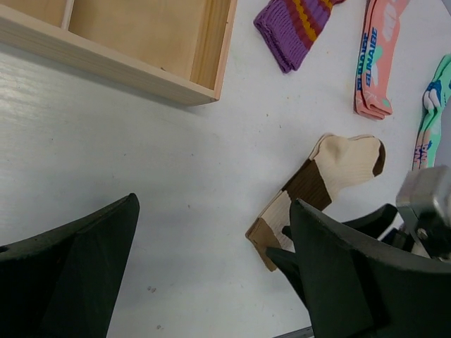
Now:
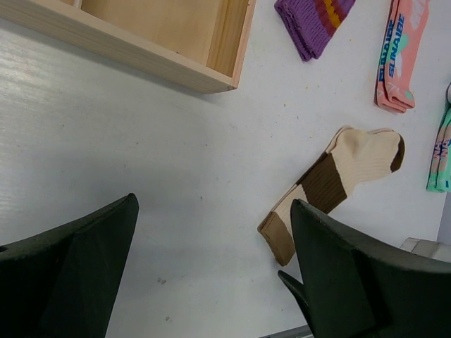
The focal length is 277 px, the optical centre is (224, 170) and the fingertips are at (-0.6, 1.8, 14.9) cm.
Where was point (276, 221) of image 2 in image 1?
[263, 227]
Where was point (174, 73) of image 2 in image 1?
[159, 88]
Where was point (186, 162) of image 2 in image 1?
[173, 172]
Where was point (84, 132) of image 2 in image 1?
[73, 145]
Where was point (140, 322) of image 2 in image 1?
[131, 331]
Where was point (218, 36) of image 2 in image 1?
[200, 52]
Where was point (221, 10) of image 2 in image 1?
[202, 27]
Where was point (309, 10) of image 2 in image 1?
[286, 26]
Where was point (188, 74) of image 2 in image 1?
[172, 88]
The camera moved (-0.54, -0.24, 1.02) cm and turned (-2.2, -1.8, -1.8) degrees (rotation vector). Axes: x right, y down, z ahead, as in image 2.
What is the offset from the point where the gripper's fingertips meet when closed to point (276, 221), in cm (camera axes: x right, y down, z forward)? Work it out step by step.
In image 1: (263, 227)
Lens distortion: small
Without the rotation = (263, 227) rotated by (2.2, 1.8, 1.8) degrees = (270, 218)
Shift in x = 270 - 276 = -6 px, too small to triangulate
Depth by eye ≈ 32.2 cm
Right of the camera = (x - centre x) * depth / focal length = (276 - 224) * 32.2 / 277 = 6.0 cm
Down from the camera = (y - centre y) * depth / focal length = (221 - 170) * 32.2 / 277 = 5.9 cm
From the fingertips = (right, down, depth) - fingertips = (6.0, 5.9, 32.2) - (-0.6, 1.8, 14.9) = (6.6, 4.1, 17.3) cm
If I closed now, would that point be between the fingertips? no
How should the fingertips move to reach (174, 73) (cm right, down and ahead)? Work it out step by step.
In image 1: (159, 88)
Lens distortion: small
Without the rotation = (159, 88) rotated by (2.2, 1.8, 1.8) degrees = (170, 75)
Shift in x = 170 - 174 = -4 px, too small to triangulate
Depth by eye ≈ 20.8 cm
Right of the camera = (x - centre x) * depth / focal length = (174 - 224) * 20.8 / 277 = -3.8 cm
Down from the camera = (y - centre y) * depth / focal length = (73 - 170) * 20.8 / 277 = -7.3 cm
From the fingertips = (right, down, depth) - fingertips = (-3.8, -7.3, 20.8) - (-0.6, 1.8, 14.9) = (-3.2, -9.1, 5.9) cm
If I closed now, would that point be between the fingertips? no
